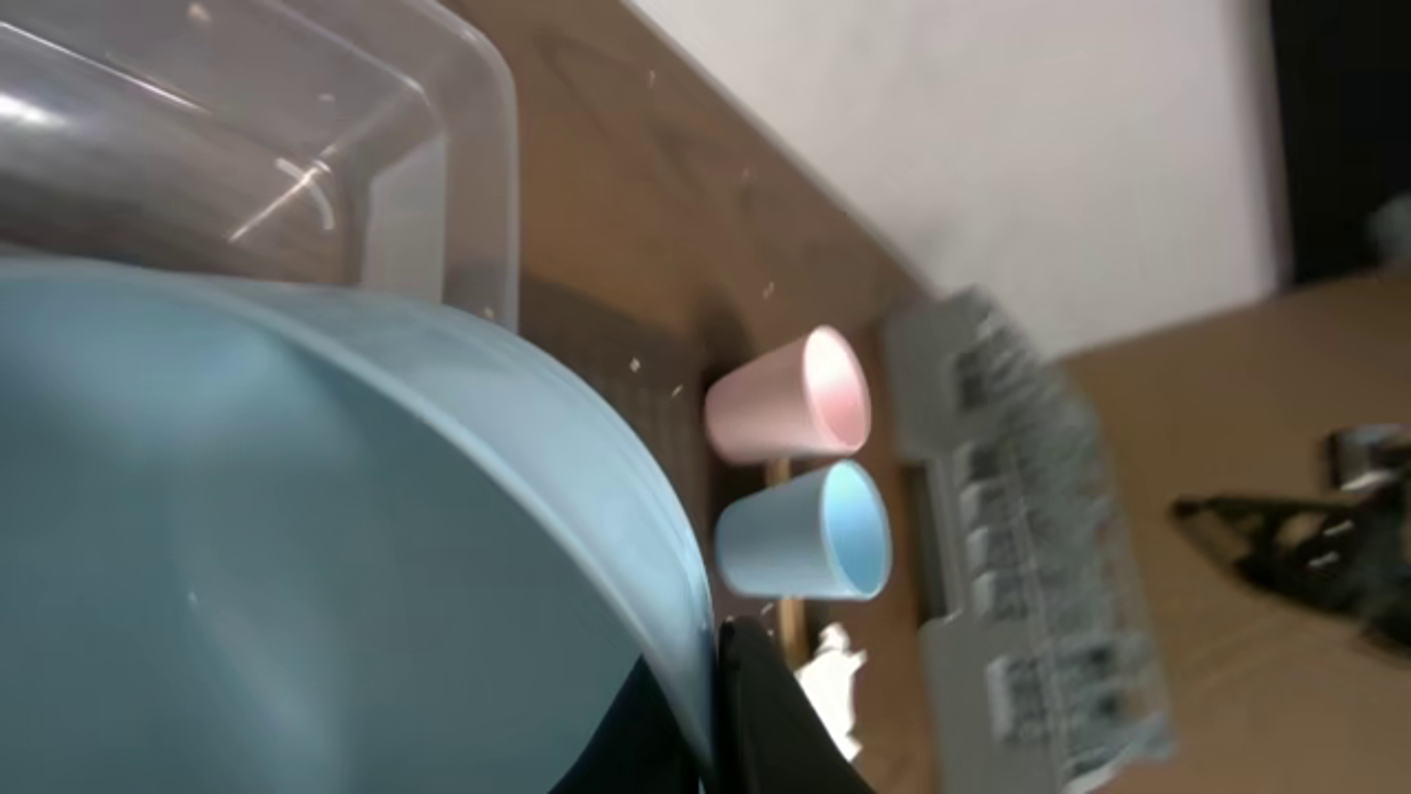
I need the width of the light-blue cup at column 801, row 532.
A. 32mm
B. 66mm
B.
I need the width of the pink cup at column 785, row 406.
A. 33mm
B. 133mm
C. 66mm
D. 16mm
C.
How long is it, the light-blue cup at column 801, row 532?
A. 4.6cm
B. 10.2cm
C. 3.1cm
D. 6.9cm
B.
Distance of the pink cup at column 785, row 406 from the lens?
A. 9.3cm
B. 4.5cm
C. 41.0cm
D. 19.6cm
C.
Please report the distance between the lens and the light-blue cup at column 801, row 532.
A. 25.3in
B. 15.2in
B.
